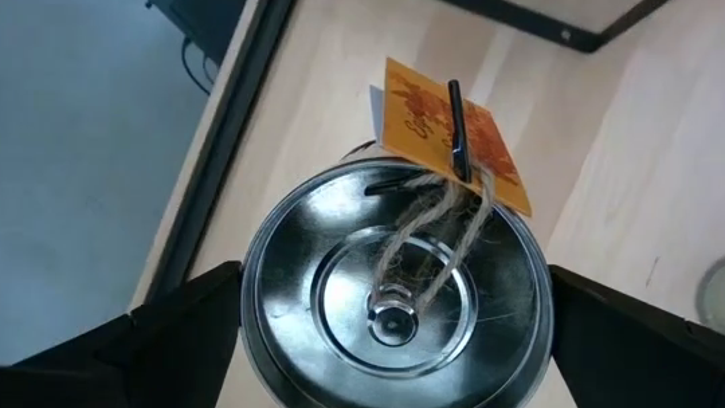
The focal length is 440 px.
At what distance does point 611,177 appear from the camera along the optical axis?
313 mm

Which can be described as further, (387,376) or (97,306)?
(97,306)

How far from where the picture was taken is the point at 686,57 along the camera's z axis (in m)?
0.308

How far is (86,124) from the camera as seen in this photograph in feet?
3.945

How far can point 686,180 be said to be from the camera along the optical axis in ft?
1.015

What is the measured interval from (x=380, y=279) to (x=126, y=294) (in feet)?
4.319

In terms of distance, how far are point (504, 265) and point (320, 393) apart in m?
0.055

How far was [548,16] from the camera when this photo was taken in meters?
0.313

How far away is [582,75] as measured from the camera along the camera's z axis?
313 millimetres

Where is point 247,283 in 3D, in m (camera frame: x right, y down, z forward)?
(-0.028, 0.019, 0.104)

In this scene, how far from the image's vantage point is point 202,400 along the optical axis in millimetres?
82

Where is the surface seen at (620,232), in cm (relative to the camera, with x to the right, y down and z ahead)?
(18.4, 2.1, 31.3)

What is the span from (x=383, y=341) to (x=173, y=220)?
271 millimetres

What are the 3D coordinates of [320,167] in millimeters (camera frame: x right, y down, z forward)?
(-32, -28, 328)

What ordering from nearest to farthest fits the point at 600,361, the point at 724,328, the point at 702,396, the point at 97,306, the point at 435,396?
1. the point at 702,396
2. the point at 600,361
3. the point at 435,396
4. the point at 724,328
5. the point at 97,306

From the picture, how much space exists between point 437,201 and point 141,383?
0.066 m

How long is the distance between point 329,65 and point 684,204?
0.272 metres

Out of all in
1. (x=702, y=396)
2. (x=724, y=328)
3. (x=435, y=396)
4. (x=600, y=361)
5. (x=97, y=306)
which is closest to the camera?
(x=702, y=396)

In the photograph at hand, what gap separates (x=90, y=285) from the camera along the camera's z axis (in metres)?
1.213

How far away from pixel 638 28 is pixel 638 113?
5.9cm

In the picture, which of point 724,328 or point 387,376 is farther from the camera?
point 724,328

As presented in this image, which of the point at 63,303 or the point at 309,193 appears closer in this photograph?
the point at 309,193

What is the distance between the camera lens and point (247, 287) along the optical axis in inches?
4.09
